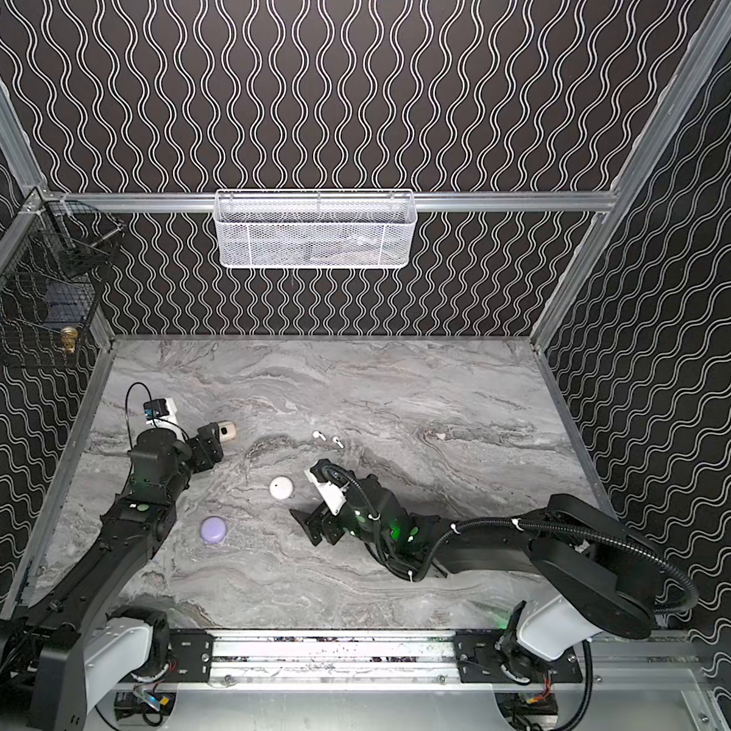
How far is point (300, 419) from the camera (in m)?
1.069
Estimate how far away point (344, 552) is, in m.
0.876
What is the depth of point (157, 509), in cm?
63.3
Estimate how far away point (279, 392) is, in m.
1.118
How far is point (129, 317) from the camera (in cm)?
122.7
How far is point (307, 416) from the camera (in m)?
1.071
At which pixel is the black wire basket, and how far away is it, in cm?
(47, 292), 92.5 cm
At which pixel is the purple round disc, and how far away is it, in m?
(213, 529), 0.889 m
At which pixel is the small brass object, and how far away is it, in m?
(70, 333), 0.832 m
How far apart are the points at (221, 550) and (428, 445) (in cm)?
50.1
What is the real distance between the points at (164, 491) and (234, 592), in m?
0.296
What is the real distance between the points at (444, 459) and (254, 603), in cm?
50.0
